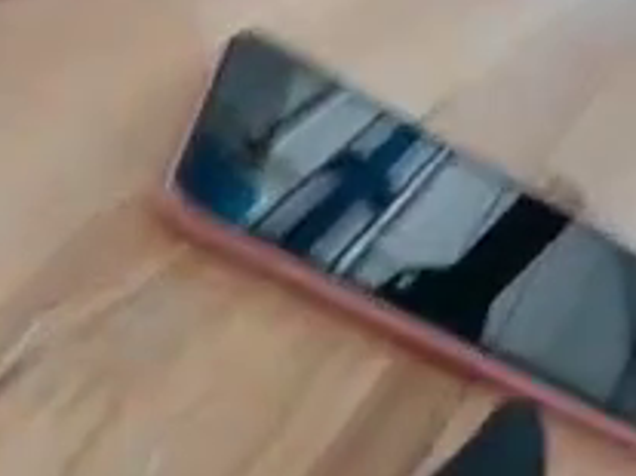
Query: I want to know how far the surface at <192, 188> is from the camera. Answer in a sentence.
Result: The surface at <192, 188> has a depth from the camera of 9.0 in.
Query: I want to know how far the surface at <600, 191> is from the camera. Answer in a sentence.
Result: The surface at <600, 191> has a depth from the camera of 12.6 in.
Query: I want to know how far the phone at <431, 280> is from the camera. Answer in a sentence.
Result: The phone at <431, 280> has a depth from the camera of 9.8 in.
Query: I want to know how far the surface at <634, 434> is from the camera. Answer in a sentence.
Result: The surface at <634, 434> has a depth from the camera of 9.8 in.
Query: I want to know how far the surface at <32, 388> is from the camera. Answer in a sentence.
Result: The surface at <32, 388> has a depth from the camera of 7.3 in.
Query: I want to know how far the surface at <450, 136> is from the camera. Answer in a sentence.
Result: The surface at <450, 136> has a depth from the camera of 11.6 in.
